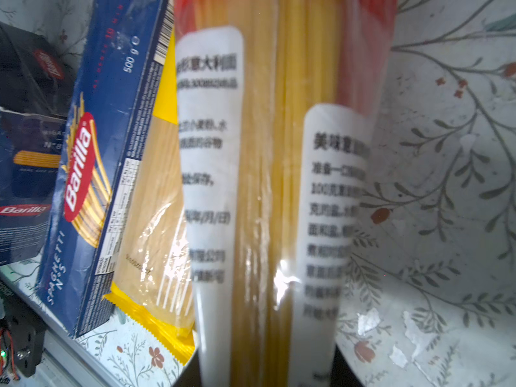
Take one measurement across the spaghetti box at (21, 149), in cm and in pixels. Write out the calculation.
Actual size ≈ 22.6 cm
Endpoints: (21, 30), (21, 259)
Apparent size = 259 - 30 = 229 px
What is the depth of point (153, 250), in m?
0.155
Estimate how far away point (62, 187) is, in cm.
18.0
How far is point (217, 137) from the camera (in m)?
0.053
